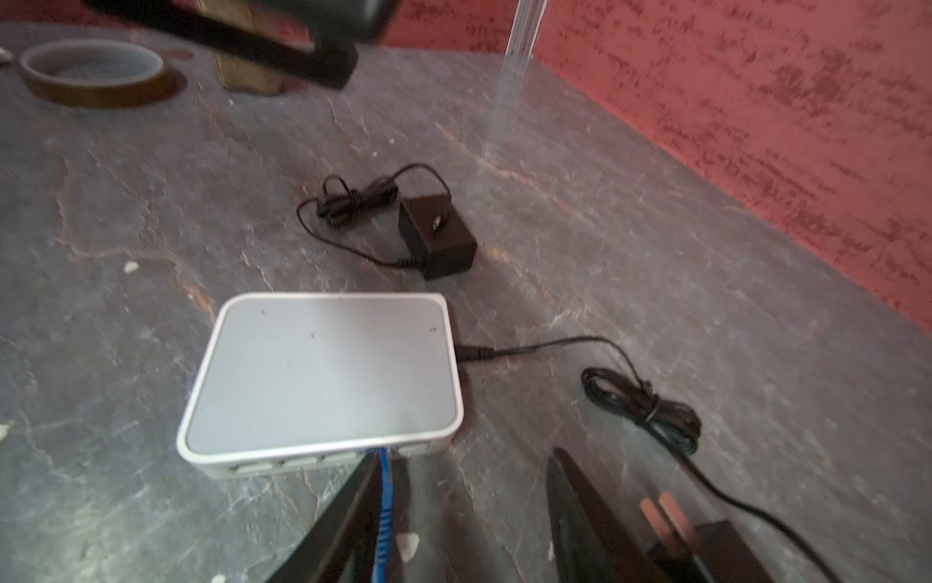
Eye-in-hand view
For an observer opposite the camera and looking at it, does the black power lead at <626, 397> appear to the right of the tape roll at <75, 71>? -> no
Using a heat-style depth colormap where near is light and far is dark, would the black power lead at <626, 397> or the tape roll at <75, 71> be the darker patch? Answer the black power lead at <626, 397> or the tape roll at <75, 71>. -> the tape roll
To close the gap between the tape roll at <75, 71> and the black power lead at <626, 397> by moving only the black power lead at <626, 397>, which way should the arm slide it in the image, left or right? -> left
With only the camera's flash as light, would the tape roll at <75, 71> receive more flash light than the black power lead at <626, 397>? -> no
